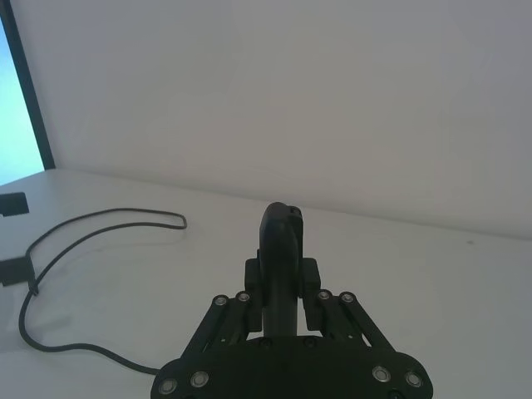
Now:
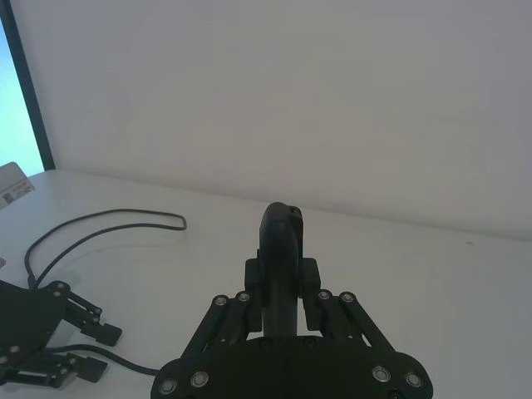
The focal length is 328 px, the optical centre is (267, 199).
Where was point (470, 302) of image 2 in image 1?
[472, 302]
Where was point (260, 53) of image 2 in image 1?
[261, 52]
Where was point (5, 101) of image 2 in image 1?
[5, 100]
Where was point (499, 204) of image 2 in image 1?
[501, 203]
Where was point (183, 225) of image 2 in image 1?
[183, 224]
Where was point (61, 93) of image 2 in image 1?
[61, 92]
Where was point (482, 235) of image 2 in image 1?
[483, 234]
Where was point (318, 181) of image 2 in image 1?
[319, 180]
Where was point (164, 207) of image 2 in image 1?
[164, 206]
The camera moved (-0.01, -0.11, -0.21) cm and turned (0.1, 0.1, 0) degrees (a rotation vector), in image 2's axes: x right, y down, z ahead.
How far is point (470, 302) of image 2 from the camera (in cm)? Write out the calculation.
Same point in image 1: (472, 302)
Lens distortion: small
With the camera's turn undone = (472, 302) rotated by (-0.1, -0.1, 0) degrees = (471, 303)
Disparity in x = 471 − 470 = 1 px, too small to triangulate
Depth by eye ≈ 40.6 cm
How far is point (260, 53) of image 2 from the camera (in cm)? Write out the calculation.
Same point in image 1: (261, 52)
Lens distortion: small
With the camera's turn undone = (261, 52) rotated by (-0.1, -0.1, 0) degrees = (260, 53)
Disparity in x = 260 − 260 = 0 px, too small to triangulate
Depth by eye ≈ 55.6 cm
